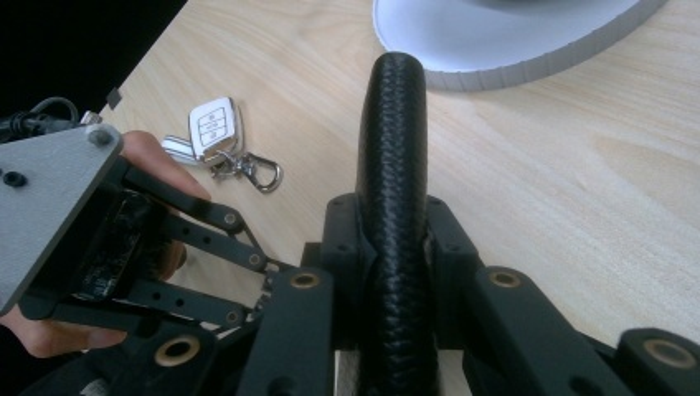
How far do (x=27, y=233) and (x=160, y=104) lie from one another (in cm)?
31.8

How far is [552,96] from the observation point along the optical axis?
173 millimetres

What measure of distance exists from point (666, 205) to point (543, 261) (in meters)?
0.05

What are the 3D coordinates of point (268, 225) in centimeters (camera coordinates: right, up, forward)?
(-5.3, -1.8, 23.6)

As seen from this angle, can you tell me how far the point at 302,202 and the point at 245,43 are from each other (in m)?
0.21

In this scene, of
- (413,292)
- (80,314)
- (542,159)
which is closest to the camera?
(413,292)

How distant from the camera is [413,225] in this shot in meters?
0.09

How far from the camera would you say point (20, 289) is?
0.384ft

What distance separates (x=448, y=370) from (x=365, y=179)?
8.8 centimetres

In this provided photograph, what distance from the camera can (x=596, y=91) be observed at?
163 millimetres

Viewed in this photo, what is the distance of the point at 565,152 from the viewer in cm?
16.0

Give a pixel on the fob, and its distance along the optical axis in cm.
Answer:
(215, 124), 28.0 cm

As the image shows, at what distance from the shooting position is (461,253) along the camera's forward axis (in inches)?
3.02

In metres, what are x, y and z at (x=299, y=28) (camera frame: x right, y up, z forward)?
(-0.043, 0.146, 0.309)

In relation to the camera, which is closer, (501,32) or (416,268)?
(416,268)

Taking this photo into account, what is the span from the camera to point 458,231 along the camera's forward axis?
0.283 ft

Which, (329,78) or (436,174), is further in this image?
(329,78)

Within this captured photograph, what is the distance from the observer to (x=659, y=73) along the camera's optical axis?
153 millimetres
